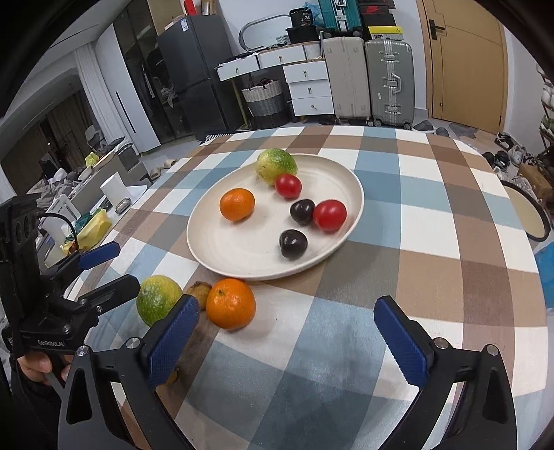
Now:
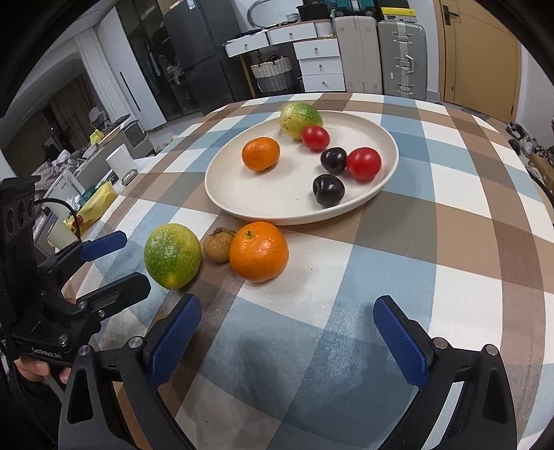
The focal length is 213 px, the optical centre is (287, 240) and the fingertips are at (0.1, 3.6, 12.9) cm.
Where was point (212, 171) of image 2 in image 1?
[193, 221]
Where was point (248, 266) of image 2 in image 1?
[220, 318]
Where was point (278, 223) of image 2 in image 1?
[247, 279]
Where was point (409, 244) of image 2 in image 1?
[367, 295]
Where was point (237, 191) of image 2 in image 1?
[215, 242]
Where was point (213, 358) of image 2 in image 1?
[195, 389]
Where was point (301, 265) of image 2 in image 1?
[266, 316]
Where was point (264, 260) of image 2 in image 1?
[233, 314]
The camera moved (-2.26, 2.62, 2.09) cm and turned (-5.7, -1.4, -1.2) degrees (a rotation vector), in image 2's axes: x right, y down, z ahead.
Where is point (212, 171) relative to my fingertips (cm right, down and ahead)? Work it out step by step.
Match in image 1: (193, 221)
Lens distortion: too large to triangulate
Depth ≈ 21.2 cm
Right of the camera ≈ -8.1 cm
Down from the camera ≈ -7.5 cm
Offset = (right, down, depth) − fingertips = (-8.1, -7.5, 21.2) − (0.1, 3.6, 12.9) = (-8.2, -11.1, 8.3) cm
If I closed now, would that point be between the fingertips? no
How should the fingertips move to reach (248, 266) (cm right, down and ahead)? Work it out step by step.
Match in image 1: (220, 318)
Lens distortion: too large to triangulate
Depth ≈ 12.8 cm
Right of the camera = (x − centre x) × depth / focal length = (248 − 287) × 12.8 / 213 = -2.3 cm
Down from the camera = (y − centre y) × depth / focal length = (266 − 240) × 12.8 / 213 = 1.6 cm
Offset = (right, down, depth) − fingertips = (-2.3, 1.6, 12.8) − (0.1, 3.6, 12.9) = (-2.4, -2.0, -0.1) cm
If I closed now, would that point be between the fingertips? no
